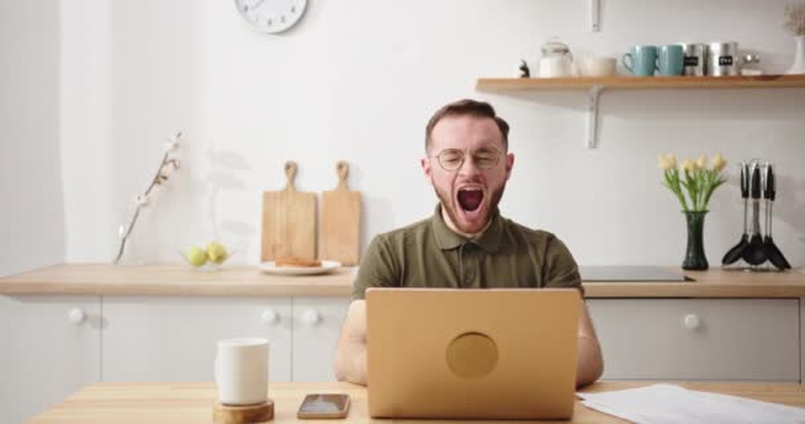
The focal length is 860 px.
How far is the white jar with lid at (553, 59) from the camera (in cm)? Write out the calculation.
Opposite edges: (555, 40), (555, 77)
True size ≈ 13.4 cm
Size in pixels = 77 - 40 = 37 px
Distance from the camera = focal length · true size / size in pixels = 860 · 13.4 / 37 = 311.5 cm
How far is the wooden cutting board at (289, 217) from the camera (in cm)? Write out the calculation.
Opposite edges: (290, 160), (290, 261)
True size ≈ 38.1 cm
Size in pixels = 261 - 160 = 101 px
Distance from the camera = focal length · true size / size in pixels = 860 · 38.1 / 101 = 324.4 cm
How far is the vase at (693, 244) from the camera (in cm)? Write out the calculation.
Opposite edges: (695, 211), (695, 270)
True size ≈ 21.2 cm
Size in pixels = 270 - 211 = 59 px
Distance from the camera = focal length · true size / size in pixels = 860 · 21.2 / 59 = 309.0 cm
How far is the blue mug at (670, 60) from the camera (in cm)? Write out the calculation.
Opposite edges: (670, 44), (670, 76)
True size ≈ 11.4 cm
Size in pixels = 76 - 44 = 32 px
Distance from the camera = focal length · true size / size in pixels = 860 · 11.4 / 32 = 306.4 cm
